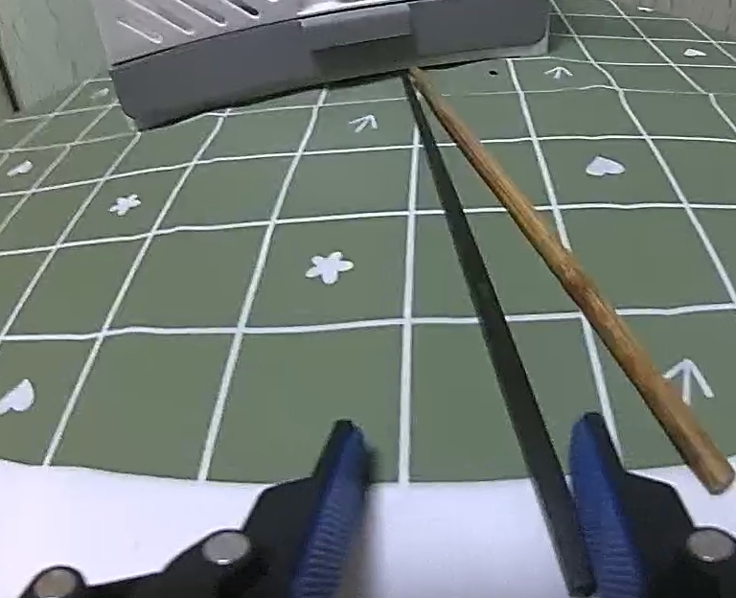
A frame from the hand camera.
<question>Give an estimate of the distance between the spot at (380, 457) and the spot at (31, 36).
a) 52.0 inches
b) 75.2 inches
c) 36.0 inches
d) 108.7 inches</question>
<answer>c</answer>
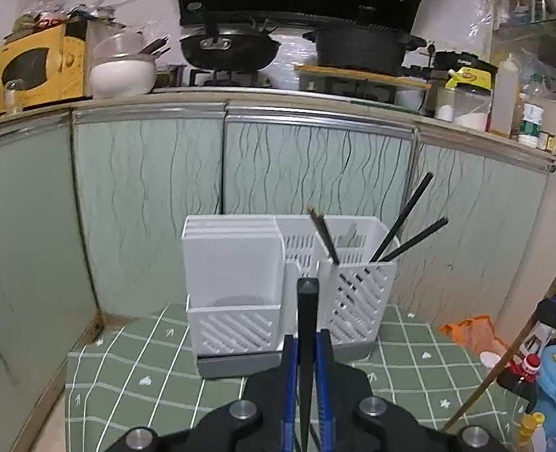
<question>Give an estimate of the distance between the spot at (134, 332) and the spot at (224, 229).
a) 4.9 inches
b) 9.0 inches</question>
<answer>b</answer>
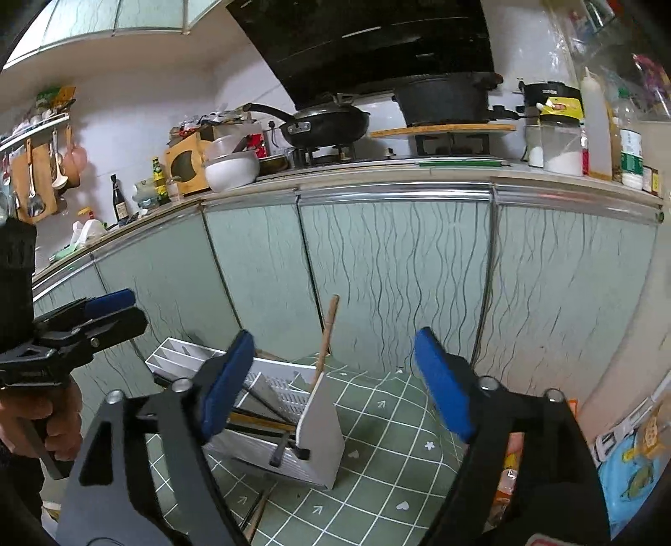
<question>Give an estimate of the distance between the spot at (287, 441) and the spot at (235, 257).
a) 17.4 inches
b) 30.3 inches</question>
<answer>b</answer>
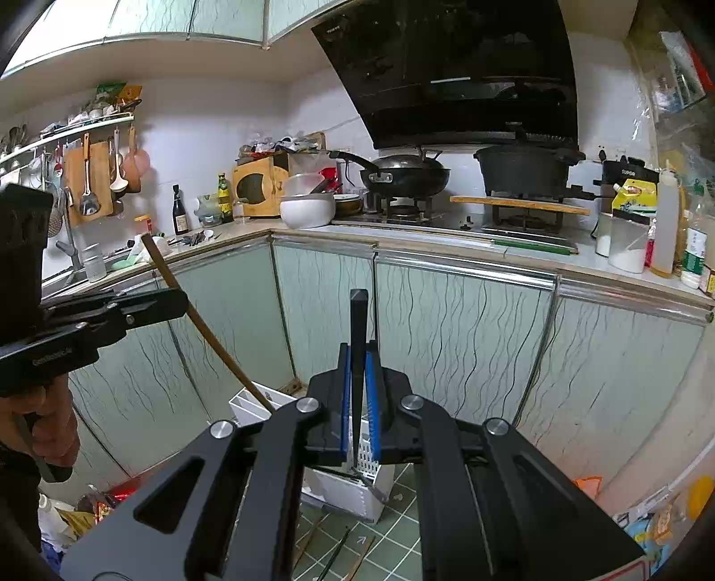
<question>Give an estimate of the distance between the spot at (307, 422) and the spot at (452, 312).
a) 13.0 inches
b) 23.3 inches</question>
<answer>b</answer>
